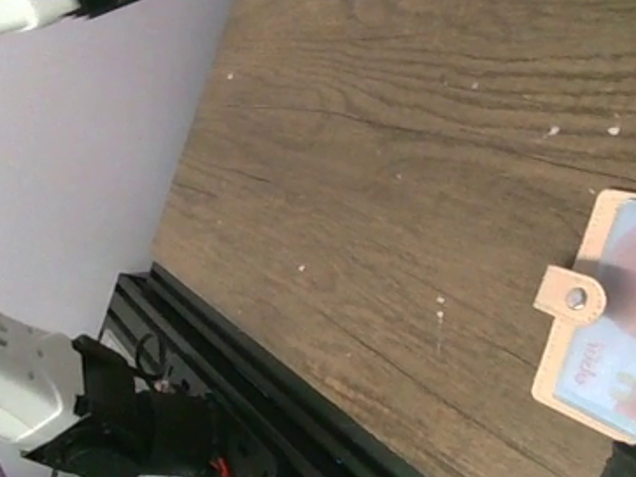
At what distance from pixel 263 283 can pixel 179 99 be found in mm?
322

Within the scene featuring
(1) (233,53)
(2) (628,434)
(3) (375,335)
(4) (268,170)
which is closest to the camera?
(2) (628,434)

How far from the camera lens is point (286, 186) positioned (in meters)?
0.549

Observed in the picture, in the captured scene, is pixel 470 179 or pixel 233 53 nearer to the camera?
pixel 470 179

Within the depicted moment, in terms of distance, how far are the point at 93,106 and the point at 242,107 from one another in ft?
0.627

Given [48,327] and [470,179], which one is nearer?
[470,179]

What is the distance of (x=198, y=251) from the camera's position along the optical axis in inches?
25.28

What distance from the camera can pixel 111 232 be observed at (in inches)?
30.34

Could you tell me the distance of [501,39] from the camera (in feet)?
1.328

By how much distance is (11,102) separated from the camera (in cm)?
67.7

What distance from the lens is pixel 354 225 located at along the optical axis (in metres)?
0.471

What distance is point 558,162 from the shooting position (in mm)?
355

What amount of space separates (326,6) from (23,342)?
354mm

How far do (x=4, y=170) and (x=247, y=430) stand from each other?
1.309ft

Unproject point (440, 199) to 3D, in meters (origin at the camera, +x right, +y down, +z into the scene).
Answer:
(0.072, -0.023, 0.412)

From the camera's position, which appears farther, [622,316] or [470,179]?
[470,179]

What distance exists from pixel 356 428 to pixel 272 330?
0.117 metres

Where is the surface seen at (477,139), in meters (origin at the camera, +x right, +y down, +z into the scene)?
(0.091, -0.057, 0.401)

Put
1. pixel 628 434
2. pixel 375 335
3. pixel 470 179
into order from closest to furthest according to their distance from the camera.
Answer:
1. pixel 628 434
2. pixel 470 179
3. pixel 375 335

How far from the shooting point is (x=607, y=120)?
1.110 feet

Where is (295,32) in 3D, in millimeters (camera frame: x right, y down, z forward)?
(-20, -180, 596)

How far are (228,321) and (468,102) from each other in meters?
0.277

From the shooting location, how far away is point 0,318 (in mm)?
396
